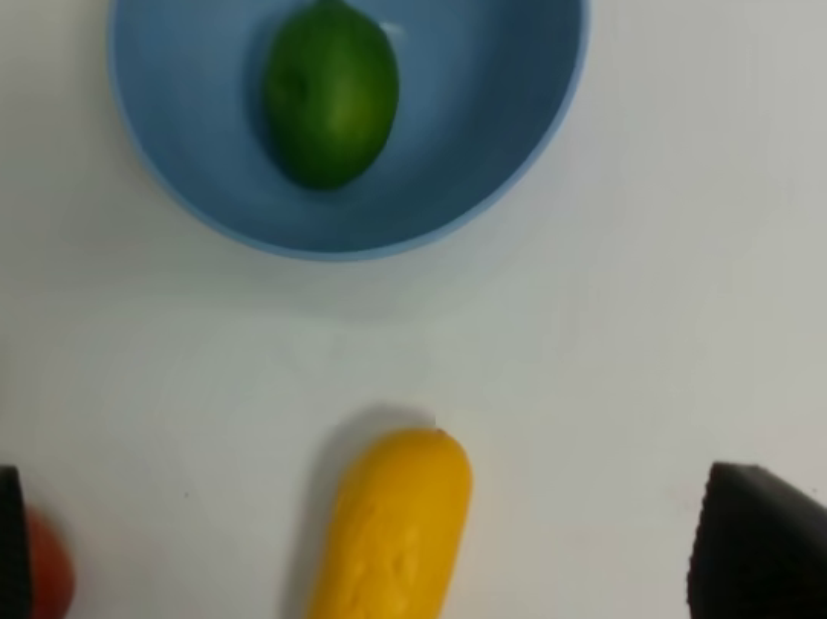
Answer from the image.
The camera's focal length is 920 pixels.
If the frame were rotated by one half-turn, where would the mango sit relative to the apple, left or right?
Left

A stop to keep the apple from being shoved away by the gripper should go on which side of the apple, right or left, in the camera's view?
Left

